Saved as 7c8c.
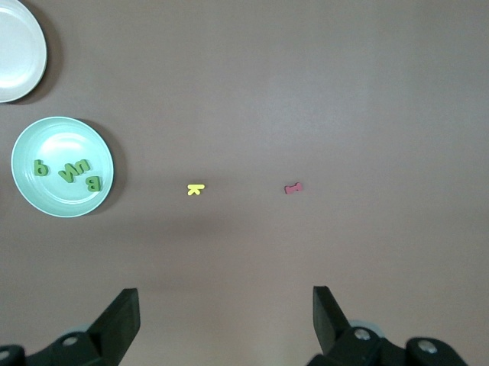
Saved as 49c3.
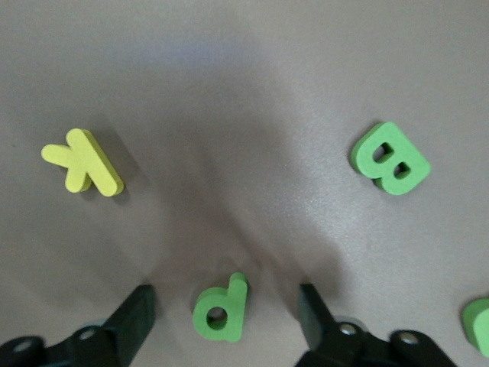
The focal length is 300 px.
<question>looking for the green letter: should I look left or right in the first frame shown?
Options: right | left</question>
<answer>left</answer>
